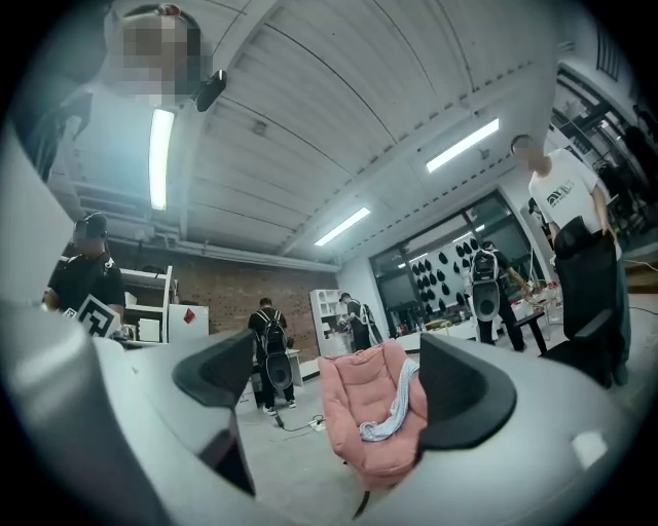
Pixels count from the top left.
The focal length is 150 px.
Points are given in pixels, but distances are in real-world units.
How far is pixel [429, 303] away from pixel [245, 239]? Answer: 422.3 cm
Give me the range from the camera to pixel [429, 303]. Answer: 311.7 cm
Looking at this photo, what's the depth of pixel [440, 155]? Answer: 144.2 cm
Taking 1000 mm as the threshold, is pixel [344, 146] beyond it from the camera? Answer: yes
